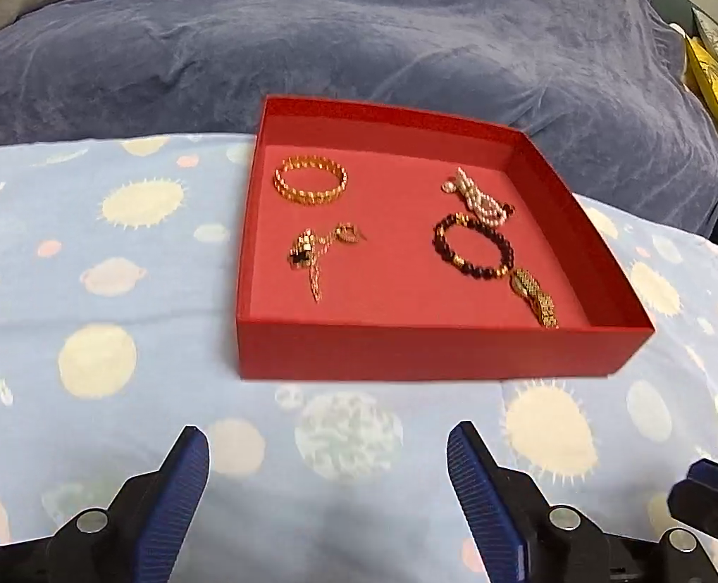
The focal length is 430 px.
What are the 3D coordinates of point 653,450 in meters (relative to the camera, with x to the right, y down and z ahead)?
(0.198, 0.100, 0.227)

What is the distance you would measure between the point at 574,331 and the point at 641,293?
19.5 cm

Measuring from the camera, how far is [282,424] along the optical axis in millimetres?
199

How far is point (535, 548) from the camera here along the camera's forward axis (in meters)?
0.067

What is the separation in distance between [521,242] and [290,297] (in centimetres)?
19.6

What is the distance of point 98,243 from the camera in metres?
0.253

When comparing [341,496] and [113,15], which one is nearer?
[341,496]

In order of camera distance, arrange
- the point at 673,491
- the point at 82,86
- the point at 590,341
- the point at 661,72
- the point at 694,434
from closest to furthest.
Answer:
the point at 673,491 → the point at 590,341 → the point at 694,434 → the point at 82,86 → the point at 661,72

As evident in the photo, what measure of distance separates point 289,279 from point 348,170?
0.140 m

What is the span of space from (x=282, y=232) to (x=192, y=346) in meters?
0.109

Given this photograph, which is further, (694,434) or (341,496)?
(694,434)

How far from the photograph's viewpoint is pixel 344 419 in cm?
20.7

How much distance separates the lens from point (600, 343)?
223 millimetres

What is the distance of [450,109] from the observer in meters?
0.758

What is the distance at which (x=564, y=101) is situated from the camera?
2.546 feet

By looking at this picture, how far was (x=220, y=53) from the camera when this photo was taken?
0.666 meters

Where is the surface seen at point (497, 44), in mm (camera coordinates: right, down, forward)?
(323, -570, 851)

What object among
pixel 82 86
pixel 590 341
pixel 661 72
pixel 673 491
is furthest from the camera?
pixel 661 72

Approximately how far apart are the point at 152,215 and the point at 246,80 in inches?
20.77

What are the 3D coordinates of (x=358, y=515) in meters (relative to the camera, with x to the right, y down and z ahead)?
(0.001, 0.099, 0.176)

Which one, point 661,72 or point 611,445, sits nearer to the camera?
point 611,445

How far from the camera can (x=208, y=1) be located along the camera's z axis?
0.778m

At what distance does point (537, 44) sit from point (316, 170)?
91.4 cm
